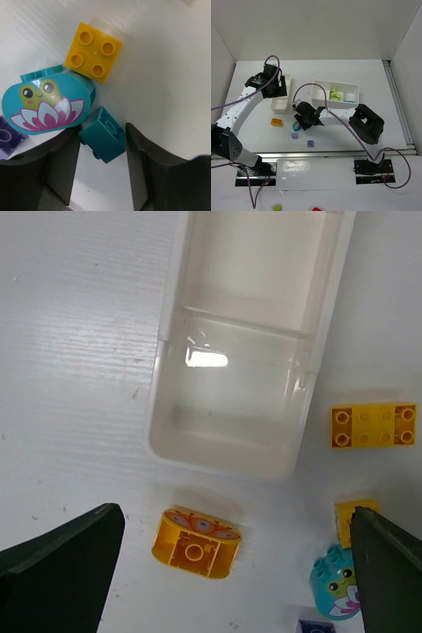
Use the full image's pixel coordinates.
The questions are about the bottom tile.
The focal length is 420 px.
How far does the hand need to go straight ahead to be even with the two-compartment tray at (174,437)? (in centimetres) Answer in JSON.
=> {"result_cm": 12.6}
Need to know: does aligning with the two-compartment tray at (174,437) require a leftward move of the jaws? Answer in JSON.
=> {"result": true}
